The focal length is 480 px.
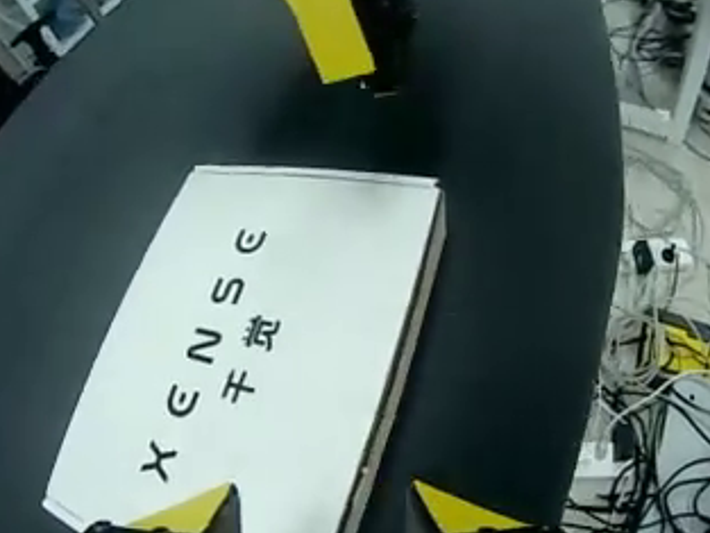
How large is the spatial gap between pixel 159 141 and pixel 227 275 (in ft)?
0.695

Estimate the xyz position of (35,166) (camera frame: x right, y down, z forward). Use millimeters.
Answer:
(-334, -117, 418)

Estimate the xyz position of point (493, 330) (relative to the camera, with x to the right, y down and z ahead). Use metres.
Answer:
(0.065, 0.029, 0.218)

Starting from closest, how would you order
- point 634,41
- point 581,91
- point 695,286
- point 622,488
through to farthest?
point 581,91
point 622,488
point 695,286
point 634,41

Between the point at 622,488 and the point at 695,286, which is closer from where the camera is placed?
the point at 622,488

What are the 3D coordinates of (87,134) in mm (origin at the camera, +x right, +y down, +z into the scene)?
(-263, -140, 413)

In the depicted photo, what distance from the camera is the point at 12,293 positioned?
1.052 ft

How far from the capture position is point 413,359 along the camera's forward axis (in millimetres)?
219

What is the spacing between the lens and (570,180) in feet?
0.828

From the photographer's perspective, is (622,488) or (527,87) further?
(622,488)

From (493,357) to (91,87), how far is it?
52.1cm

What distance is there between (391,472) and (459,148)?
0.190 m

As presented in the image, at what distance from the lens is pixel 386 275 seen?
0.195 m

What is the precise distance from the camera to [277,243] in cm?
21.7

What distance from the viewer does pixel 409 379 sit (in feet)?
0.703

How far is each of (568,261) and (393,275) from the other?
0.099m

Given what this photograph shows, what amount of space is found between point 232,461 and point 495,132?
0.782ft

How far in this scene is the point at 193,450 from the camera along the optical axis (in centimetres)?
17.2

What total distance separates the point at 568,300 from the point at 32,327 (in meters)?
0.351

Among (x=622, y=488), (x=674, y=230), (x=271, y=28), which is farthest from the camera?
(x=674, y=230)

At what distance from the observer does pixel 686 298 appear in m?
0.927

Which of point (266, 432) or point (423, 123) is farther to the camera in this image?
point (423, 123)

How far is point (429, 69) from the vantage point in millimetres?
331
